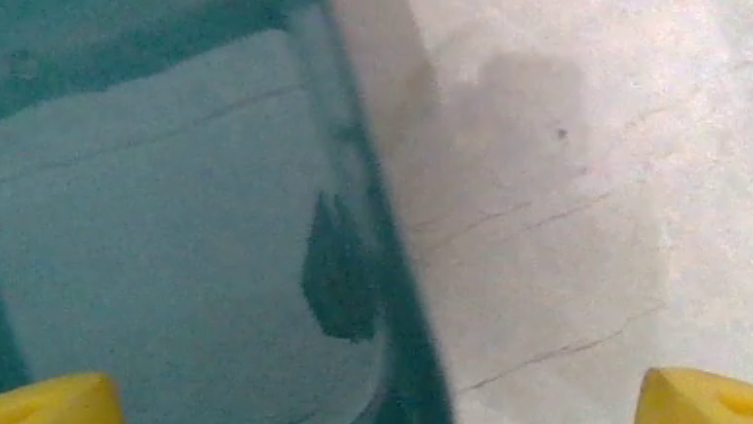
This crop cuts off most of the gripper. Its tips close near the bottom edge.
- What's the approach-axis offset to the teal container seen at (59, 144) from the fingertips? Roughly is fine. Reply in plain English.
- Looking down the gripper's axis, the fingertips are behind the teal container seen at (59, 144) by 9 cm.
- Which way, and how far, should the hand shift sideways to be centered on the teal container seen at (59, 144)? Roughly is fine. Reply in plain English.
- Centering the tool tip on the teal container seen at (59, 144) calls for a sideways translation of 7 cm to the left.
